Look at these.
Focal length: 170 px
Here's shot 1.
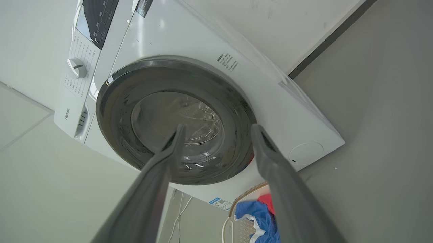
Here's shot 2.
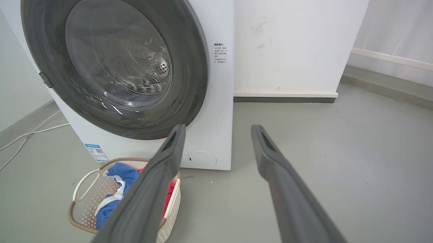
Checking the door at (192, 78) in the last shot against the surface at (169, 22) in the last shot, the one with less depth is the surface at (169, 22) in the last shot.
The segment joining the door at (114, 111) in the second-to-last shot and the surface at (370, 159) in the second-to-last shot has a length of 76.2 cm.
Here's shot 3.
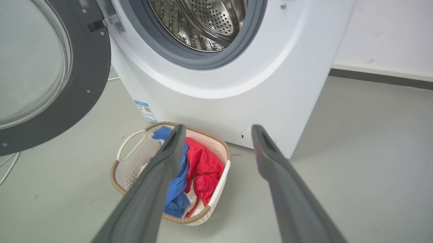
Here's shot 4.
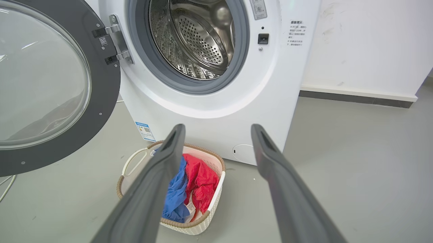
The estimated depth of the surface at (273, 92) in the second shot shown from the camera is 109.5 cm.
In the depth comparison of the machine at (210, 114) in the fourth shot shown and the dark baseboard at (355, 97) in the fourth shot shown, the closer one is the machine.
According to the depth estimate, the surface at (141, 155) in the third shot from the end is 67.9 cm from the camera.
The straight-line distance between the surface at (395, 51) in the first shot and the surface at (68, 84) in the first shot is 110.3 cm.
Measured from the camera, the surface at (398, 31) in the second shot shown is 110.0 cm away.
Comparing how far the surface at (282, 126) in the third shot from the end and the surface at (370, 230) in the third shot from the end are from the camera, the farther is the surface at (282, 126) in the third shot from the end.
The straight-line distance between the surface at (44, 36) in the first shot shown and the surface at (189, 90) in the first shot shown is 107.2 cm.
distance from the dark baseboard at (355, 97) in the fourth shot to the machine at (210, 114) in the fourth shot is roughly 89.1 cm
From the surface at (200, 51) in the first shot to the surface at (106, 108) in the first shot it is 30.7 cm.
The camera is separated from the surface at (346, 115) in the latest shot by 86.8 cm.
